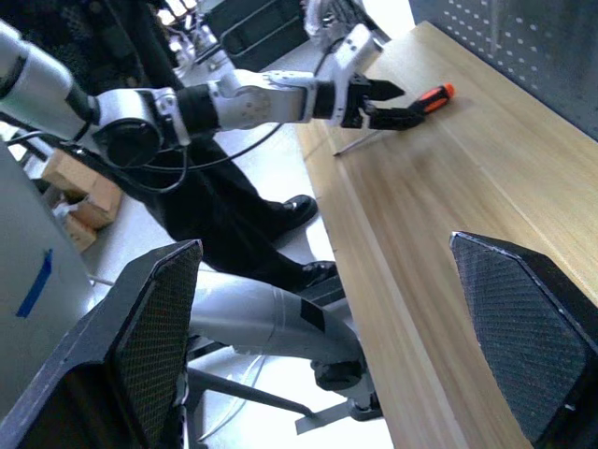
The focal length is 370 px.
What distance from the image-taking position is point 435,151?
463 millimetres

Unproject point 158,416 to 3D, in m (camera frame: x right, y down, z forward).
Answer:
(-0.027, 0.038, 0.072)

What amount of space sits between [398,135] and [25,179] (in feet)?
1.412

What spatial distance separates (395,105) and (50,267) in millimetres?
484

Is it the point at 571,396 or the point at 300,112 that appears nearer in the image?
the point at 571,396

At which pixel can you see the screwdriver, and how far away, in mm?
(426, 98), 494 mm

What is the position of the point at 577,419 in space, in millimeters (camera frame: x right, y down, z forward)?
(48, 33, 62)

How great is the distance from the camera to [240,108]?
43.0 centimetres

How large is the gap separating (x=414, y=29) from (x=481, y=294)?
0.701 meters

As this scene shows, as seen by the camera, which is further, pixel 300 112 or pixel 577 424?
pixel 300 112

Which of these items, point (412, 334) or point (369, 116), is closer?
point (412, 334)

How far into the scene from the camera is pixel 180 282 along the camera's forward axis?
8.6 centimetres

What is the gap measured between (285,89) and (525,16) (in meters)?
0.264

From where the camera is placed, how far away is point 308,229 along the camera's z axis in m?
1.472

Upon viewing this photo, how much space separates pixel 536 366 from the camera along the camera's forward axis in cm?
6.8

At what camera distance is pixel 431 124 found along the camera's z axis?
1.624 feet

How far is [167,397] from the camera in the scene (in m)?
0.076

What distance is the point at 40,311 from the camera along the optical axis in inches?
10.27
